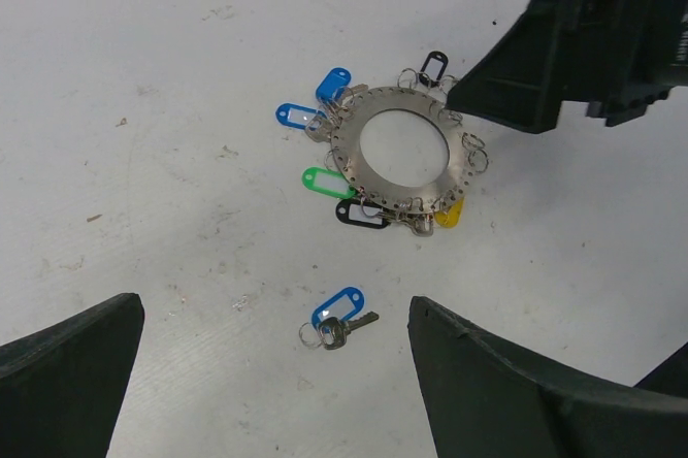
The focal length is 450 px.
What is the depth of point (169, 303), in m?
0.349
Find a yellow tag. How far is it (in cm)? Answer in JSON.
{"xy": [445, 219], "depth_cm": 39.9}
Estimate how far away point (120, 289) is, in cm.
34.7
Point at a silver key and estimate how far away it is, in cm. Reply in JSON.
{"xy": [338, 329], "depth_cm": 35.5}
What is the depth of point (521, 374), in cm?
8.1
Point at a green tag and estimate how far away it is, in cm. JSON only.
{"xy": [323, 181], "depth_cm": 39.8}
